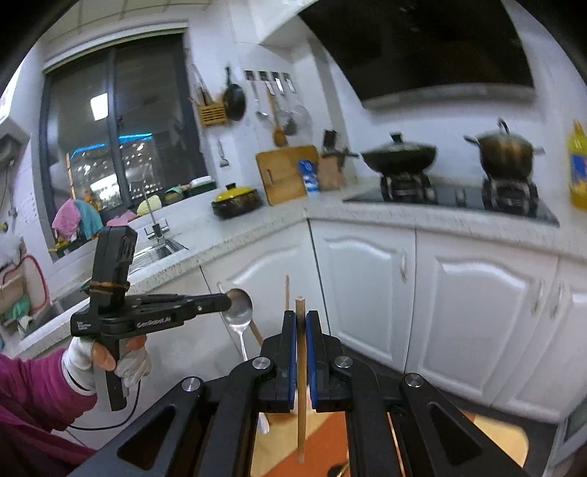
What's the camera depth reading for the spot at <423, 110>? -> It's roughly 78.0 cm from the lens.
How long would a straight line from the spot at <454, 306> to the spot at <188, 158> be? -> About 148.3 cm apart.
what depth is the spot at <239, 225> at -> About 83.1 cm.
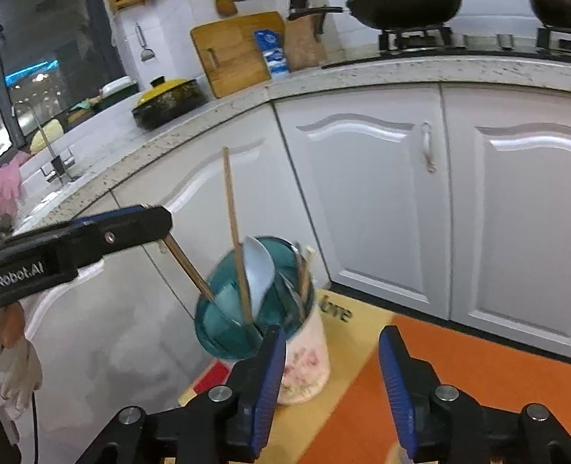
What's the camera depth reading for the spot at <340, 305>? -> It's roughly 39.2 cm from the lens.
How long would a straight line from the spot at <313, 410> to the spot at <340, 305> be? -> About 14.9 cm apart.
what depth is the spot at <177, 120> at -> About 91.8 cm.
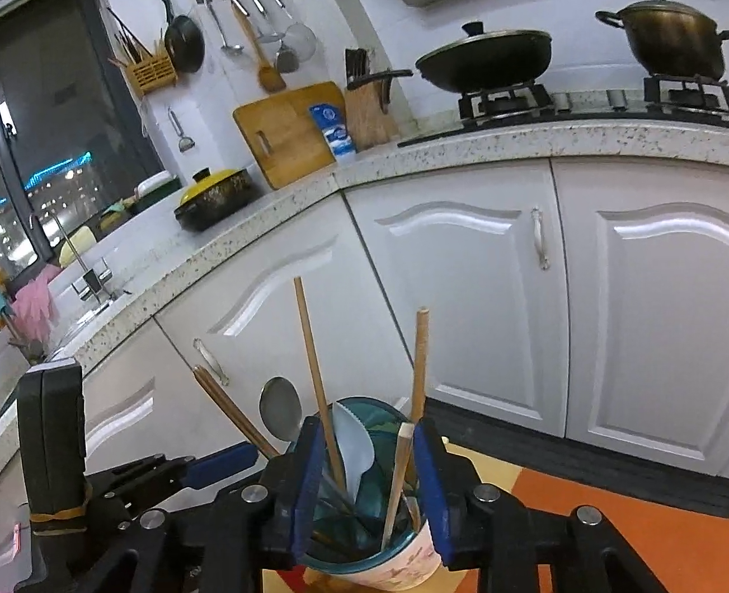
What's the camera depth reading for the spot at <509, 393>? -> It's roughly 76.5 cm from the lens.
How long would a straight line from the spot at <275, 238> to the spot at <347, 528> be? -> About 52.7 cm apart.
what depth is the spot at <617, 471> at -> About 58.1 cm.
